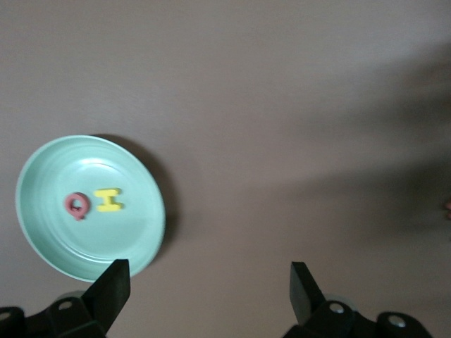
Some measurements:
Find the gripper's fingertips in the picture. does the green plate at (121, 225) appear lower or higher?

higher

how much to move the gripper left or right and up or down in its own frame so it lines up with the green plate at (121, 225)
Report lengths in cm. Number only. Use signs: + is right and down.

-13.4, 2.9

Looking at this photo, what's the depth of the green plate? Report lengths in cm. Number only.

37.0

